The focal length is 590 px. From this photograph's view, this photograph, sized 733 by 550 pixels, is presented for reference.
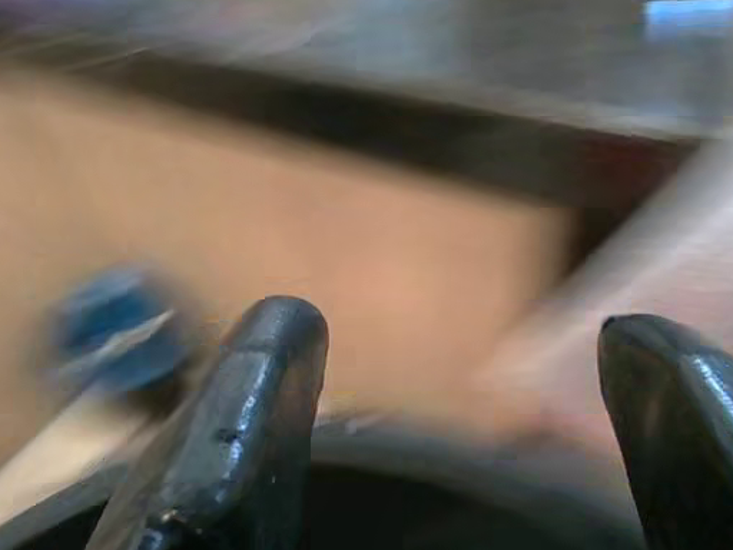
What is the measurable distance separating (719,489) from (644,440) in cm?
2.0

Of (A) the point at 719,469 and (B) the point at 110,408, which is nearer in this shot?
(A) the point at 719,469

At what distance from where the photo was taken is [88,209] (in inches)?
34.73

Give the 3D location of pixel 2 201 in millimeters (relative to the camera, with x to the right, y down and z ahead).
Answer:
(-525, -107, 879)

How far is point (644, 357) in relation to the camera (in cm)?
8.2

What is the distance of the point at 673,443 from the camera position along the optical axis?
0.234ft

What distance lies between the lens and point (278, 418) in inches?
2.75

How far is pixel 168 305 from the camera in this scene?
2.983ft

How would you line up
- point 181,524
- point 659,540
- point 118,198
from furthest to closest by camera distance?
point 118,198 → point 659,540 → point 181,524

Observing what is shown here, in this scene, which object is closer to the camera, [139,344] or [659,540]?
[659,540]

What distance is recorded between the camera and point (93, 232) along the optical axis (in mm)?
911

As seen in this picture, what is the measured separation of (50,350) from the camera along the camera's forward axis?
925mm

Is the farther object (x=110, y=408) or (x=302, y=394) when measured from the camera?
(x=110, y=408)

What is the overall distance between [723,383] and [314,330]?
5.8 centimetres

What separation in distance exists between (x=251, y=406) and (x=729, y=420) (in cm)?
5.4

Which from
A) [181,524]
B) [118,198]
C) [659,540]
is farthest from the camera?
[118,198]

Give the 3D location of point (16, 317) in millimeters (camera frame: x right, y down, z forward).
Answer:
(-531, 64, 924)

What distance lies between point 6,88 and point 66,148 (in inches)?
4.99

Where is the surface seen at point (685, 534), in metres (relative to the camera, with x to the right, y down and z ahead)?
(0.039, 0.032, 0.070)

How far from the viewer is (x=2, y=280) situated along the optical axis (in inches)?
35.36

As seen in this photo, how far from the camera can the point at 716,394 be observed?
0.07 m

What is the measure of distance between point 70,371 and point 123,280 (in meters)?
0.15
